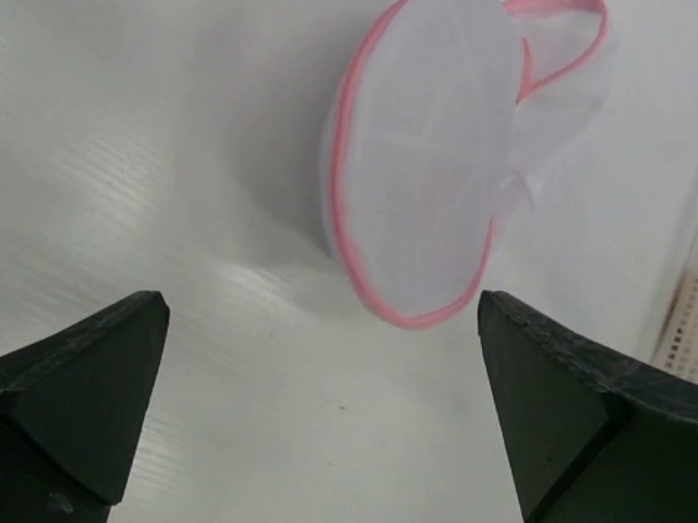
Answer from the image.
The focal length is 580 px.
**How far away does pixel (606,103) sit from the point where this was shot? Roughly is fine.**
49 cm

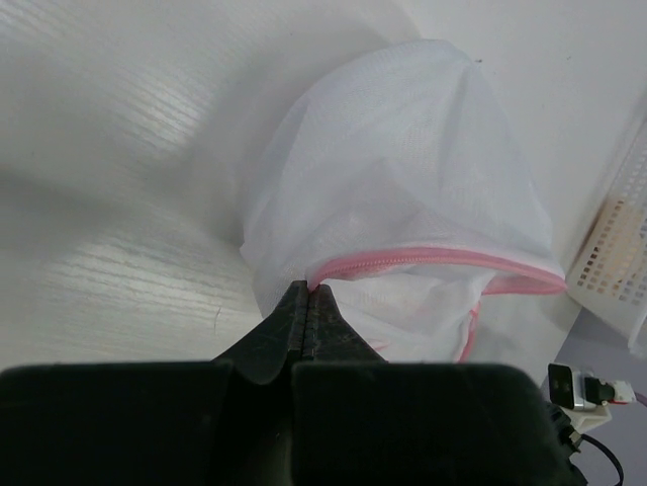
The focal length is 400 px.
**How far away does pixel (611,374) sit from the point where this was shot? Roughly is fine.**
66 cm

